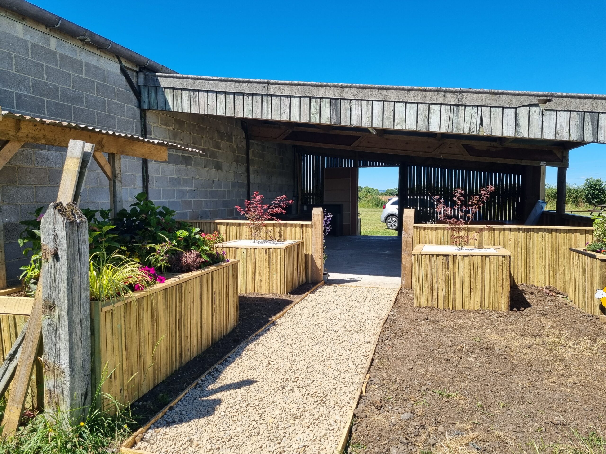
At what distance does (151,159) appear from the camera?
6367 mm

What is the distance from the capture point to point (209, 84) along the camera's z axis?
21.1ft

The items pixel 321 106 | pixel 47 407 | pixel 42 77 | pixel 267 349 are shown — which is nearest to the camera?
pixel 47 407

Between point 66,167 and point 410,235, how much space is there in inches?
182

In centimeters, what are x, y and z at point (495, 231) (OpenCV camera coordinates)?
(263, 6, 575)

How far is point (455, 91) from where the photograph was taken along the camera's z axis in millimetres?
5598

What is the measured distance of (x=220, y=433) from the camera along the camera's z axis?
238 cm

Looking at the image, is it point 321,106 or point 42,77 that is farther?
point 321,106

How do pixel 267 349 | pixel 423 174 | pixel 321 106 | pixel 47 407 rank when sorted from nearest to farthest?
1. pixel 47 407
2. pixel 267 349
3. pixel 321 106
4. pixel 423 174

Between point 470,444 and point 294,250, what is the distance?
4084 mm

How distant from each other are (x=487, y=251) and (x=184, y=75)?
5.01 m

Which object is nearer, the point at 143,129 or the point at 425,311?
the point at 425,311

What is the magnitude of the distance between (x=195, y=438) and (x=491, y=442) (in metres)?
1.60

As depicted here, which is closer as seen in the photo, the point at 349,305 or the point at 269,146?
the point at 349,305

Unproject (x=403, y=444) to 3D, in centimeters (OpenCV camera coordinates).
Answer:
(53, 116, 224)

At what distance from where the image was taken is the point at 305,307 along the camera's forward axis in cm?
516

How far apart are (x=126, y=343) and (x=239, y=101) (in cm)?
460

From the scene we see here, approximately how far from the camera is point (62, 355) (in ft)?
7.28

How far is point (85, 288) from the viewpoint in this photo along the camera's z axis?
7.61 ft

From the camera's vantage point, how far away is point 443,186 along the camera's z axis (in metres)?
12.9

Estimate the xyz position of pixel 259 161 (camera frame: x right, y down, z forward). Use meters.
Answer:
(-1.14, -1.72, 10.98)

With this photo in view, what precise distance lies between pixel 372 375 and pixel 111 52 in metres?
5.51

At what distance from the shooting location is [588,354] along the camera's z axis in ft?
11.4
